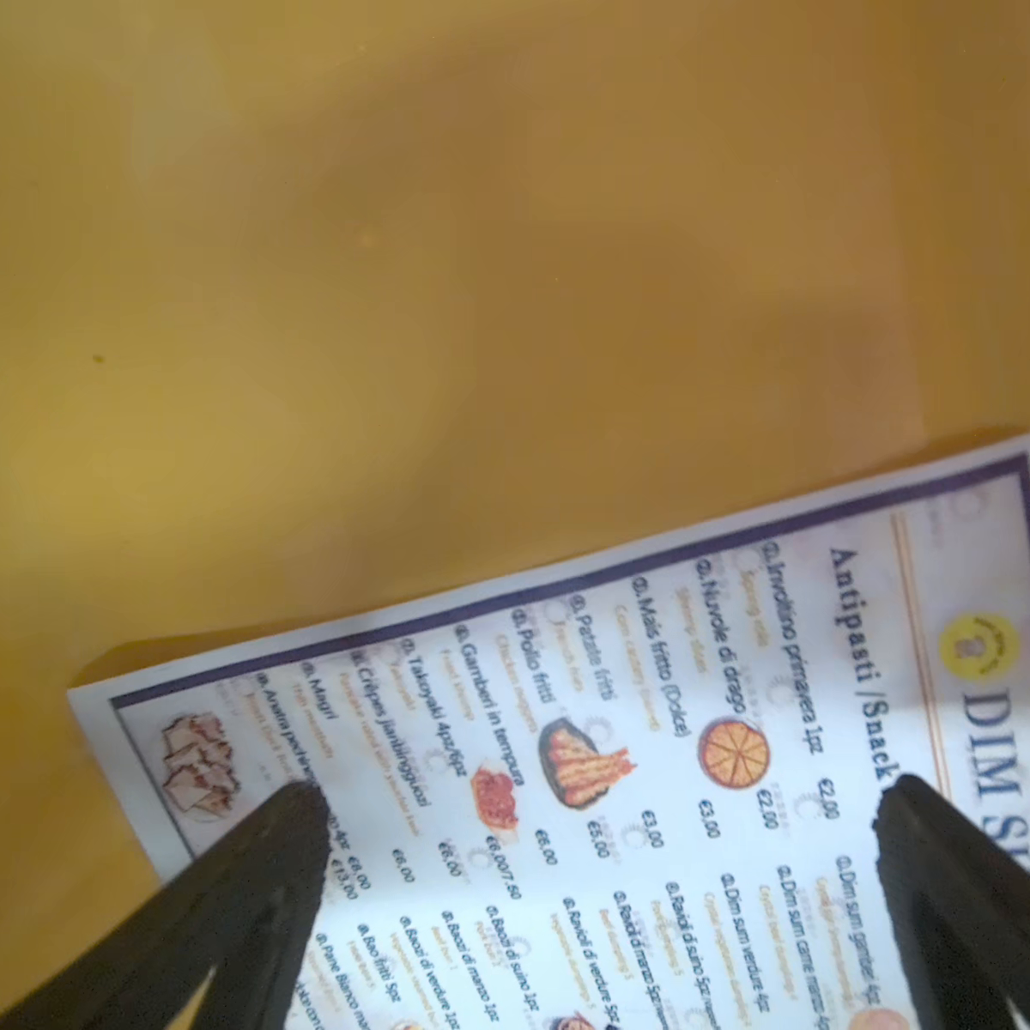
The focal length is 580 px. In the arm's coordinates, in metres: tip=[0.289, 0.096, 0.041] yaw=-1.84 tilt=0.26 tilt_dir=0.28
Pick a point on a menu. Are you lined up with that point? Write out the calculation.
Menu: pixel (606, 745)
Spot straight below the gripper: (623, 723)
Offset right in the picture ≈ -0.004 m
Offset up in the picture ≈ -0.005 m
Picture right, in the arm's axes = (cos(yaw), sin(yaw)) = (cos(-1.84), sin(-1.84)) = (-0.266, -0.964)
Picture up, in the arm's axes = (-sin(yaw), cos(yaw)) = (0.964, -0.266)
Move = offset right · picture right + offset up · picture up = -0.004 · (-0.266, -0.964) + (-0.005) · (0.964, -0.266) = (-0.004, 0.005) m
Target = tip + move = (0.289, 0.096) + (-0.004, 0.005) = (0.285, 0.101) m
Distance to move = √((-0.004)² + 0.005²) = 0.006 m
Lined up (within 0.02 m)? 0.006 < 0.02, so yes
